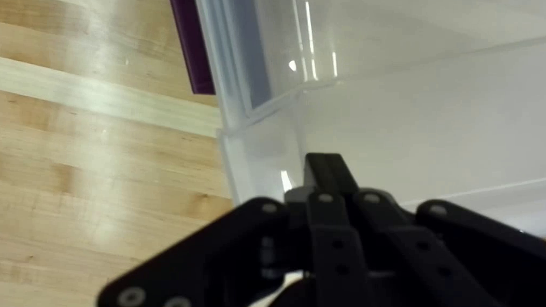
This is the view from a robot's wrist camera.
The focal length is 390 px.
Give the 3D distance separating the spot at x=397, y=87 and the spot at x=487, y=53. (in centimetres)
The spot at x=487, y=53 lies at a distance from the spot at x=397, y=87 of about 7.6 centimetres.

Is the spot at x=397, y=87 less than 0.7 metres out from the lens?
Yes

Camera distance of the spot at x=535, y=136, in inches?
The spot at x=535, y=136 lies at roughly 14.0 inches from the camera.

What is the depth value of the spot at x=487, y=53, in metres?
Looking through the camera, the spot at x=487, y=53 is about 0.328 metres away.

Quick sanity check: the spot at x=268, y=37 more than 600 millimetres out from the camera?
No

